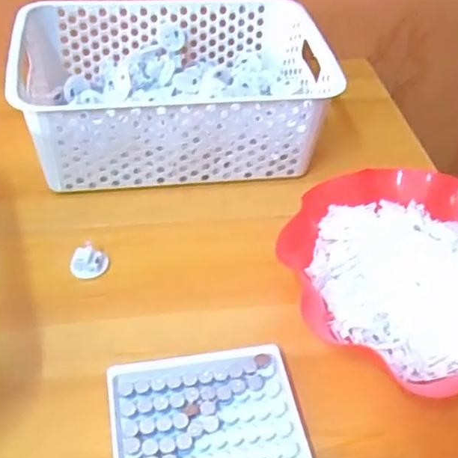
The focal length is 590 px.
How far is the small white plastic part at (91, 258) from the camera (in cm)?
52.1
